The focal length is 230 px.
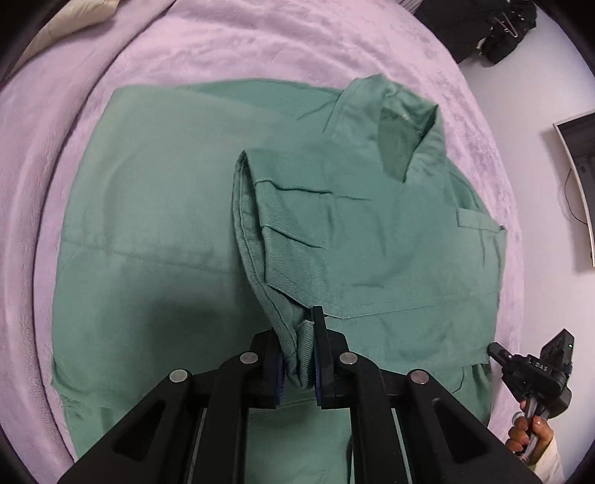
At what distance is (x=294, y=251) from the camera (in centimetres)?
11.9

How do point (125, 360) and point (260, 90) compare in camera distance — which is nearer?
point (125, 360)

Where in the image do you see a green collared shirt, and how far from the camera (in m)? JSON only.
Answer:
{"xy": [156, 223], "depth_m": 0.103}

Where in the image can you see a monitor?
(580, 178)

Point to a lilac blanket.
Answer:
[260,44]

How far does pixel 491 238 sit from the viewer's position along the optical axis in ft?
0.725

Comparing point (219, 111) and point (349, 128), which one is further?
point (349, 128)

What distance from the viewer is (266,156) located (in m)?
0.123

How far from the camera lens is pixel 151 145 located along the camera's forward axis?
0.102m

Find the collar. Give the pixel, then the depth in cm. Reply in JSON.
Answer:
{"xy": [425, 154], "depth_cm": 20.1}

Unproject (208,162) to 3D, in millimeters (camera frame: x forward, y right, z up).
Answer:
(112, -50, 51)

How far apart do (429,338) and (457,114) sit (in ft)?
1.322

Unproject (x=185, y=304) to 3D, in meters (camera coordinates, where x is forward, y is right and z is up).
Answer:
(0.106, -0.058, -0.026)

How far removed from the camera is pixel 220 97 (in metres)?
0.118

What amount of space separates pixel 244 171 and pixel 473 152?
1.339ft

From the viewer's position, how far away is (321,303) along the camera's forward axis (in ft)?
0.401

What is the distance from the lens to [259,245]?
4.53 inches

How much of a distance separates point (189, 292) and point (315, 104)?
0.150m

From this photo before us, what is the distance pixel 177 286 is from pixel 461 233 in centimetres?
24.8

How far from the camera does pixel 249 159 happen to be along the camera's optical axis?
11.8cm

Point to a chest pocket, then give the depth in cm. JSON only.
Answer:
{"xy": [479, 223], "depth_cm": 21.1}

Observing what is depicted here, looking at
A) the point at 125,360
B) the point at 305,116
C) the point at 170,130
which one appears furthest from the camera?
the point at 305,116
